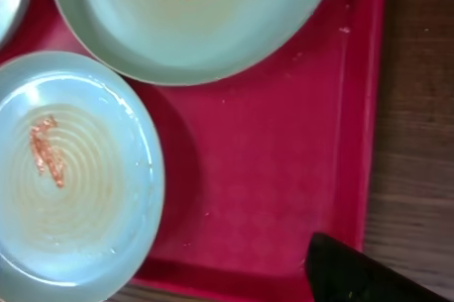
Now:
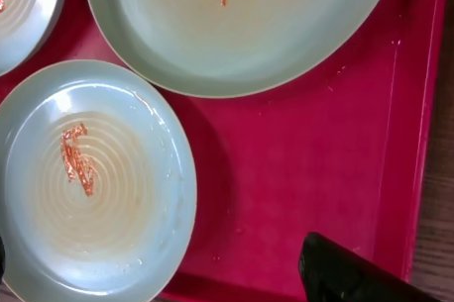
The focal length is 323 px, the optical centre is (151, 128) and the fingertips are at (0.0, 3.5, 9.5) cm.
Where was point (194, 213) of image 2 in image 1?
[163, 199]
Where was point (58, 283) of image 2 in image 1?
[28, 276]
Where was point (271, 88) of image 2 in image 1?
[233, 74]
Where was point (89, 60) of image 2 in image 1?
[56, 52]
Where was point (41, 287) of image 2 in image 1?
[11, 280]
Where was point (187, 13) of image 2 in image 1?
[152, 5]
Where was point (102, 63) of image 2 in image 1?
[69, 55]
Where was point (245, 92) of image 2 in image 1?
[209, 79]
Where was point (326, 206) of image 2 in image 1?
[287, 187]
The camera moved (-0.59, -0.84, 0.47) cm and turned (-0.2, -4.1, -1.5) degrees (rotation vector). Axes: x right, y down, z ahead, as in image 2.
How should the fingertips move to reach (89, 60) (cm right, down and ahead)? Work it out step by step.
In image 1: (56, 52)
Lens distortion: small
Without the rotation = (56, 52) rotated by (0.2, 4.1, 1.5) degrees = (83, 50)
Parallax in y = 50 - 60 = -10 px
Pixels from centre = 50 - 128 = -78 px
Depth = (focal length · move down - pixels from centre · move ahead) / parallax = (323 · (-0.84) - (-78) · 0.47) / (-10) = (-271.32 - (-36.66)) / (-10) = -234.66 / (-10) = 23.5 cm
Right of the camera = (x - centre x) · depth / focal length = (89 - 151) · 23.5 / 323 = -4.5 cm
Down from the camera = (y - centre y) · depth / focal length = (60 - 128) · 23.5 / 323 = -4.9 cm
From the fingertips = (right, down, depth) - fingertips = (-4.5, -4.9, 23.5) - (0.0, 3.5, 9.5) = (-4.5, -8.4, 14.0) cm
Between the fingers? no
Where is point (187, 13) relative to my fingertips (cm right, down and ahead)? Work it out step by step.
In image 1: (152, 5)
Lens distortion: small
Without the rotation = (152, 5) rotated by (0.2, 4.1, 1.5) degrees = (178, 4)
Parallax in x = 178 - 187 = -9 px, too small to triangulate
Estimated depth ≈ 21.5 cm
Right of the camera = (x - centre x) · depth / focal length = (187 - 151) · 21.5 / 323 = 2.4 cm
Down from the camera = (y - centre y) · depth / focal length = (13 - 128) · 21.5 / 323 = -7.7 cm
From the fingertips = (right, down, depth) - fingertips = (2.4, -7.7, 21.5) - (0.0, 3.5, 9.5) = (2.4, -11.2, 12.0) cm
Between the fingers? no
